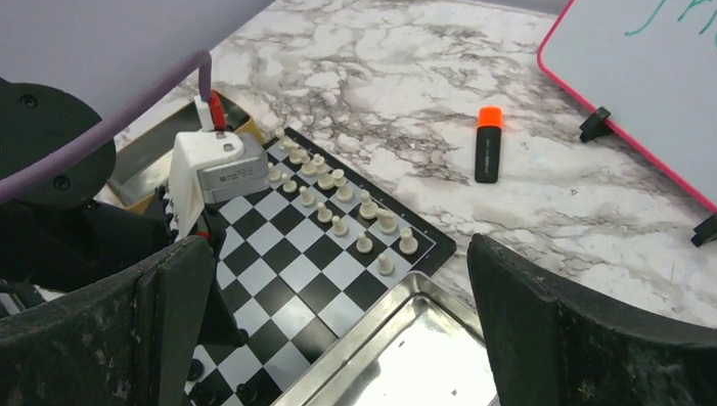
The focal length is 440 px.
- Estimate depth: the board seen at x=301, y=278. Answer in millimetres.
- Roughly 438 millimetres
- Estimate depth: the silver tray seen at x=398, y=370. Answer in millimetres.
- Roughly 379 millimetres
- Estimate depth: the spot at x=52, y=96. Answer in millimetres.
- Roughly 189 millimetres
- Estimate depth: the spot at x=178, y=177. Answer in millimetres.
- Roughly 270 millimetres
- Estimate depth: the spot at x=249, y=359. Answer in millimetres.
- Roughly 400 millimetres
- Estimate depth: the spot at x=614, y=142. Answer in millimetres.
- Roughly 477 millimetres
